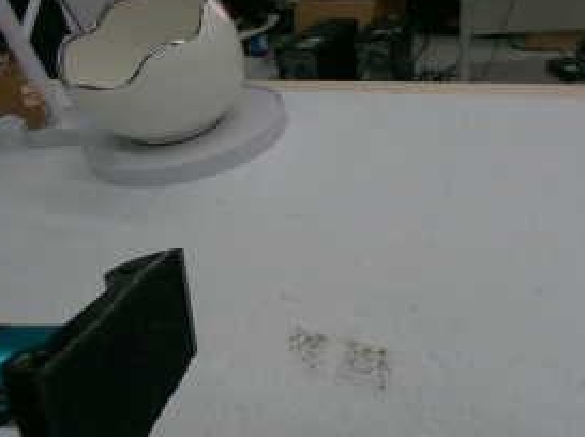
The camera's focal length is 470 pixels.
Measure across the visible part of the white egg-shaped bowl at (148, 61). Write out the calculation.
True span ≈ 13.4 cm
Edges: (58, 67), (243, 67)
Span in pixels = 243 - 58 = 185 px
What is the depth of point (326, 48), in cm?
162.3
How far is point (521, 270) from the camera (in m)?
0.235
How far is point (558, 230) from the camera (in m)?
0.256
